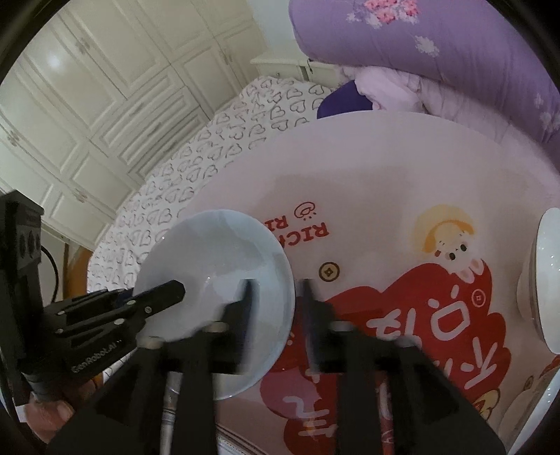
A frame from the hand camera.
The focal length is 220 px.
Query: What's the distance to the spot at (169, 107) from the camera position, in mm?
Result: Somewhere near 1204 millimeters.
Query: Camera distance of the spot at (443, 175), in mm?
Result: The camera is 161 millimeters from the spot at (443, 175).
Query: Find a round pink table. Give the pixel, then the depth in mm.
Result: (385, 168), 187 millimeters
